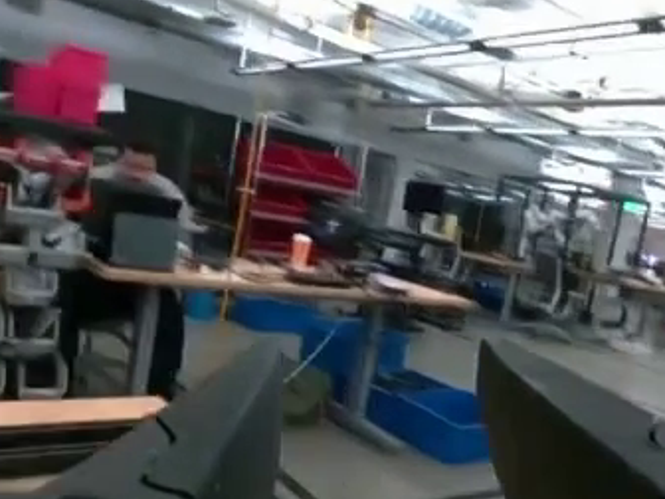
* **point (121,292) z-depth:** 2.4 m
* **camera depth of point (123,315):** 2.5 m
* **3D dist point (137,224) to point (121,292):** 0.4 m
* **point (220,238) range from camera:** 2.8 m
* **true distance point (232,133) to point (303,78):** 0.8 m
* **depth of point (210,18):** 4.9 m
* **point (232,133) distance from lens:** 4.9 m
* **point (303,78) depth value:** 5.2 m
